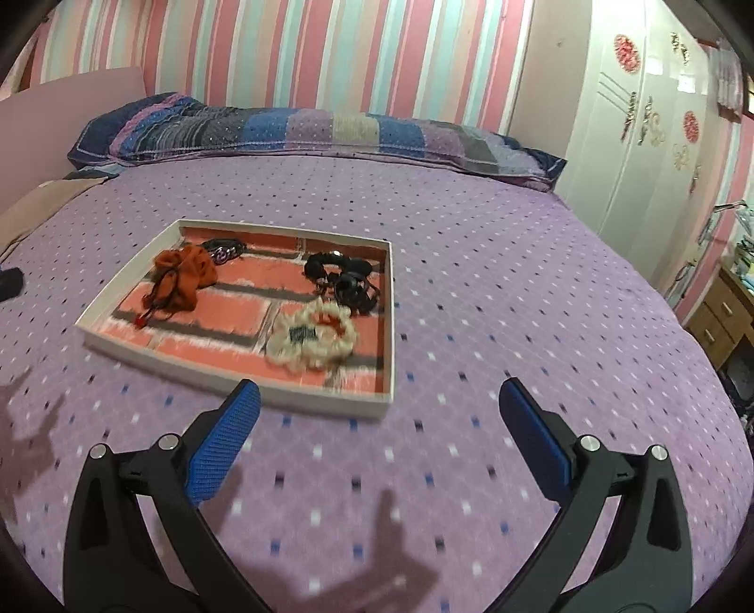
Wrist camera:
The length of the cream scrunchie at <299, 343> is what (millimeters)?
86
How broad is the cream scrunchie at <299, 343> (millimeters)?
57
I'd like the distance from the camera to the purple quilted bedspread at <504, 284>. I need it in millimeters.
412
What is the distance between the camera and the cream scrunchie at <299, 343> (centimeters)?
24.8
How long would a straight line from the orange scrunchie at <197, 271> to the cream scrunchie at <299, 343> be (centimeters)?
14.8
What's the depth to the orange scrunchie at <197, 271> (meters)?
0.275
